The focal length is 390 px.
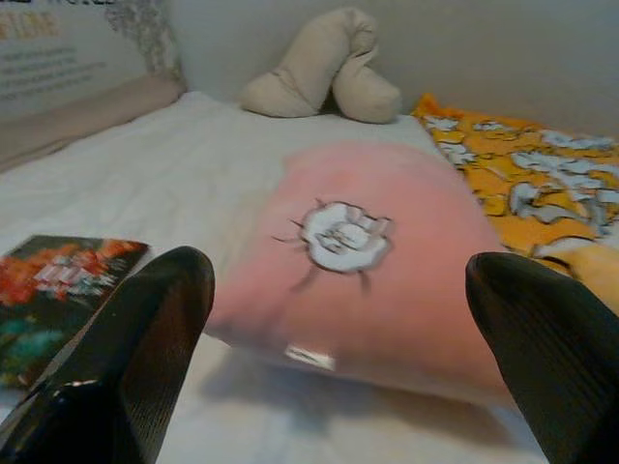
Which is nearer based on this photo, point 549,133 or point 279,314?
point 279,314

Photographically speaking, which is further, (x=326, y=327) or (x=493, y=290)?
(x=326, y=327)

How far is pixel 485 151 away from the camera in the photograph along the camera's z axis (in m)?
0.917

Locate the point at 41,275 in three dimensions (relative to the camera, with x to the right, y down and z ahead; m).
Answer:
(-0.262, 0.045, 0.387)

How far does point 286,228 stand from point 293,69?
920 mm

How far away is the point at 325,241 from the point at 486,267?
0.677 ft

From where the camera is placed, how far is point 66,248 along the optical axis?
1.420 ft

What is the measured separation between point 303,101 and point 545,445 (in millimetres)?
1127

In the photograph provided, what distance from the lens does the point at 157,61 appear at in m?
1.176

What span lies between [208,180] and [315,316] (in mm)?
474

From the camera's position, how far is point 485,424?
0.291 metres

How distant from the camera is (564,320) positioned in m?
0.067

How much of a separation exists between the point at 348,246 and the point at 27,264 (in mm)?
338

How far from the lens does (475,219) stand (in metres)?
0.343

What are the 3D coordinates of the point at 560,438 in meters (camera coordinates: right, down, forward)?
(0.045, 0.037, 0.069)

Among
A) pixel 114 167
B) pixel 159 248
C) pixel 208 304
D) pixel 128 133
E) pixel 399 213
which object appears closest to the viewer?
pixel 208 304

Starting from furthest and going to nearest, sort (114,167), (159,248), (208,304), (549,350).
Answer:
(114,167) → (159,248) → (208,304) → (549,350)

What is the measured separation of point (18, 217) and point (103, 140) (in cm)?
36.4

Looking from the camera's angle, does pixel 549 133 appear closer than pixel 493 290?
No

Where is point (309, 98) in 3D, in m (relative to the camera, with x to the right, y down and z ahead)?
(0.010, -0.378, 1.127)

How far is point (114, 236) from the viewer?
19.07 inches

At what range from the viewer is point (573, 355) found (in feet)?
0.211

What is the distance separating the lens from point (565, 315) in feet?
0.221
